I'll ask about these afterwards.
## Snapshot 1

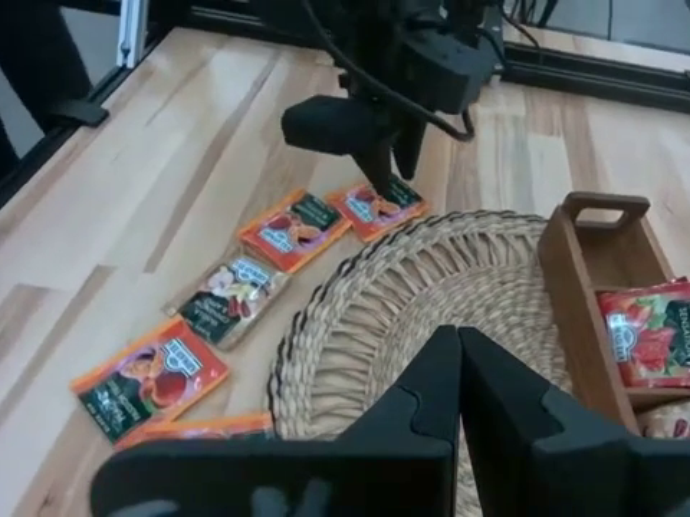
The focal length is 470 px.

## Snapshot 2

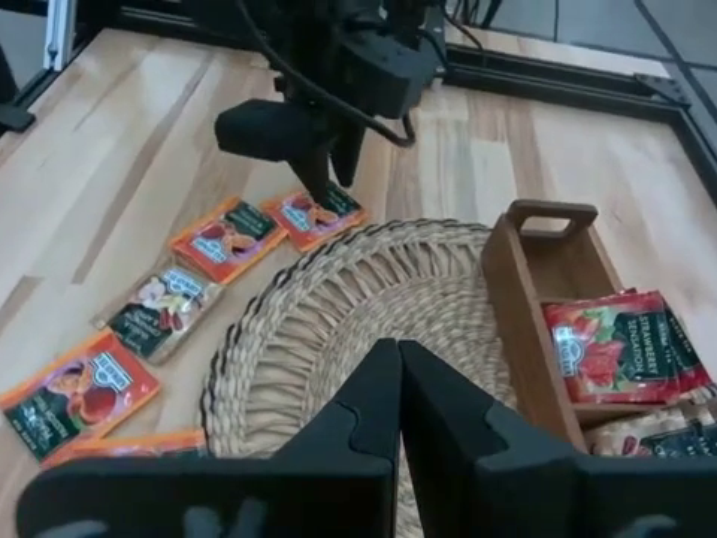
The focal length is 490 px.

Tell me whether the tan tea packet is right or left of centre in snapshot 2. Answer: Left.
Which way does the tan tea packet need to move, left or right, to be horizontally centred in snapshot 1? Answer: Right.
